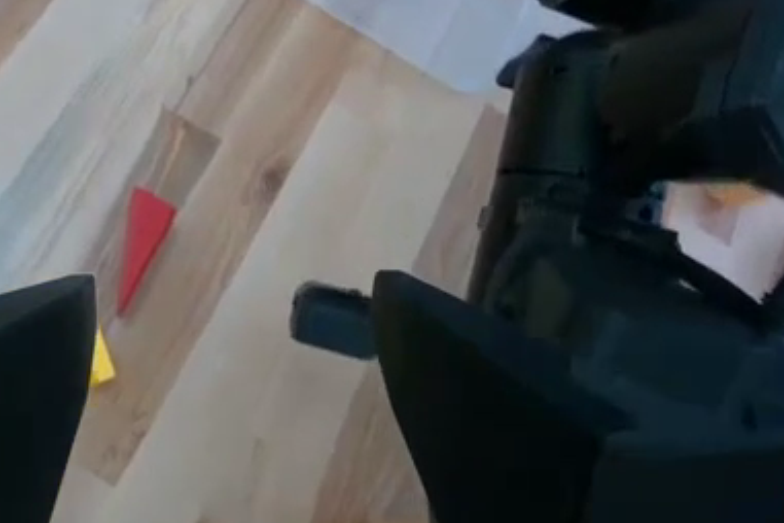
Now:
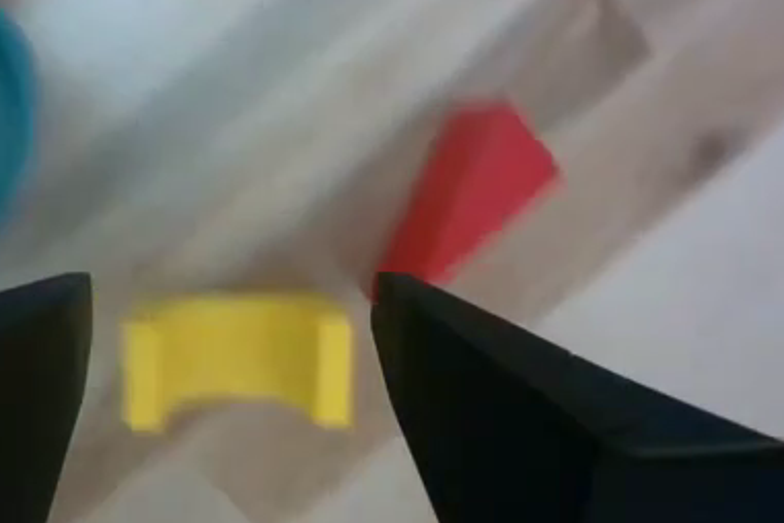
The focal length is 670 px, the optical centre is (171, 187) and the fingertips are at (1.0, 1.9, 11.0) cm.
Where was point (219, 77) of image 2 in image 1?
out of view
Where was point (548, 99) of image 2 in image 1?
[176, 182]
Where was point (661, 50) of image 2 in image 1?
[224, 138]
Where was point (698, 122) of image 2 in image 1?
[260, 166]
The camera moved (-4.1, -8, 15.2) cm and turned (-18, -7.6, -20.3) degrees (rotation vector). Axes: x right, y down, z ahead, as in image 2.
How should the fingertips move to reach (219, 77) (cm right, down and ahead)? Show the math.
Same point in image 1: out of view, so can't triangulate
Depth by eye ~ 19.5 cm
Right of the camera = (x - centre x) * depth / focal length = (219 - 171) * 19.5 / 670 = 1.4 cm
Down from the camera = (y - centre y) * depth / focal length = (77 - 187) * 19.5 / 670 = -3.2 cm
From the fingertips = (right, down, depth) - fingertips = (1.4, -3.2, 19.5) - (1.0, 1.9, 11.0) = (0.4, -5.1, 8.5) cm
Would closing now pinch that exact spot? no
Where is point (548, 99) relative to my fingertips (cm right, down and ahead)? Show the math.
Same point in image 1: (176, 182)
Lens distortion: small
Without the rotation = (176, 182) rotated by (18, 7.6, 20.3) degrees = (307, -14)
Disparity in x = 307 - 548 = -241 px
Pixels from centre = 307 - 171 = 136 px
Depth = (focal length * move right - pixels from centre * move ahead) / disparity = (670 * (-4.1) - 136 * 15.2) / (-241) = (-2747 - 2067.2) / (-241) = -4814.2 / (-241) = 20.0 cm
Right of the camera ~ 11.4 cm
Down from the camera ~ -2.7 cm
From the fingertips = (right, down, depth) - fingertips = (11.4, -2.7, 20.0) - (1.0, 1.9, 11.0) = (10.4, -4.6, 9.0) cm
Would closing now pinch that exact spot? no
